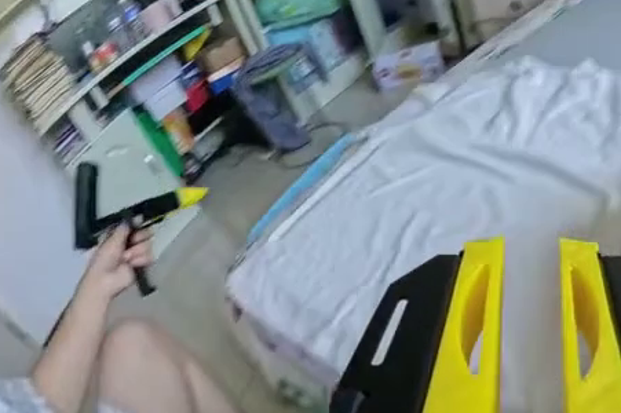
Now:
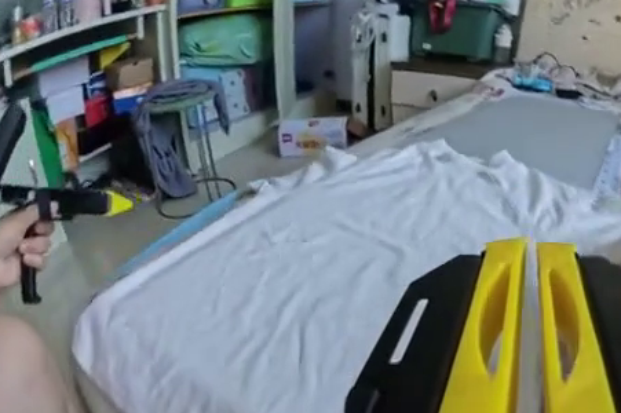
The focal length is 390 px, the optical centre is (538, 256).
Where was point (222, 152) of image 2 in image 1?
[326, 99]
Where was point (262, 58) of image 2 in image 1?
[341, 5]
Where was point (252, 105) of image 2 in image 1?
[345, 49]
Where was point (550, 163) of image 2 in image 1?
out of view
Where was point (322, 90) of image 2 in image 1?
[409, 18]
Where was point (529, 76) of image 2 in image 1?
out of view
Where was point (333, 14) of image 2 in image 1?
out of view
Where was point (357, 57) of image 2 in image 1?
out of view
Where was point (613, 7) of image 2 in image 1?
out of view
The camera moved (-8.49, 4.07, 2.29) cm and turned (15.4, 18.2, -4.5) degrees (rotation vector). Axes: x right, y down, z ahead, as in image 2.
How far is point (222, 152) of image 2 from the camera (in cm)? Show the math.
Same point in image 1: (326, 99)
Lens distortion: too large to triangulate
Estimated depth ≈ 195.4 cm
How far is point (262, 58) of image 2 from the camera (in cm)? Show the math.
Same point in image 1: (341, 5)
Lens distortion: too large to triangulate
Estimated depth ≈ 203.6 cm
